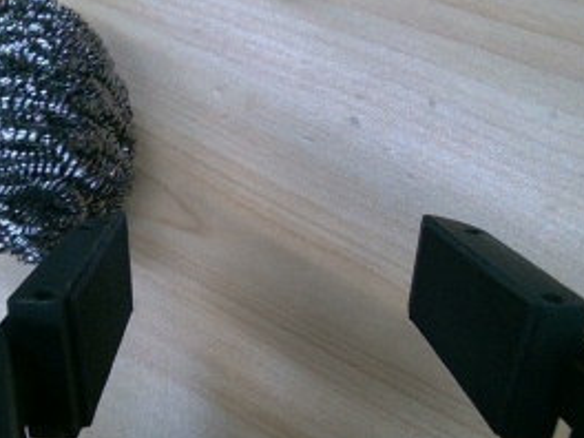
What's the range from the camera to the surface at (x=67, y=113) in cm? Leave out the unit. 10.0
distance camera the table at (x=383, y=98)
Use cm. Leave out the unit. 14.4
Is the scourer at (x=23, y=124) more remote from the camera than the surface at (x=428, y=171)? True or false? false
How much distance separates the camera from the surface at (x=423, y=186) in cm? Leave out the unit. 14.1
Compute the depth of the surface at (x=233, y=153) in camera coordinates. Use cm. Leave out the unit. 14.1
Find the distance between the surface at (x=346, y=195) and the camera. Use cm. Leave out the unit. 14.0
